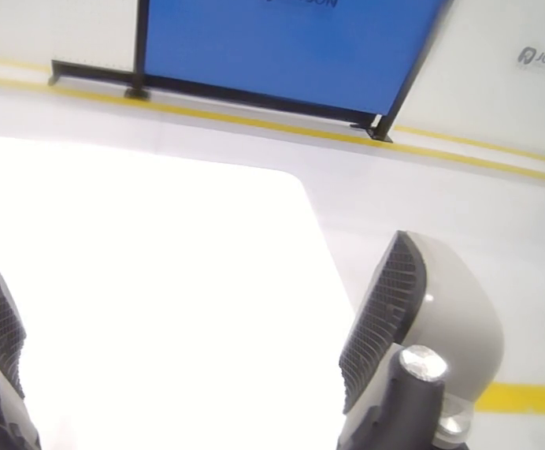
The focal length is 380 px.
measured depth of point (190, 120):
2.04 meters
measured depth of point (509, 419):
1.21 meters
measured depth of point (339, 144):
2.27 meters
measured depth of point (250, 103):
2.26 meters
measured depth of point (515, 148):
2.76 meters
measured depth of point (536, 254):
1.97 meters
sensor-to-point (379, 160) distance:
2.26 meters
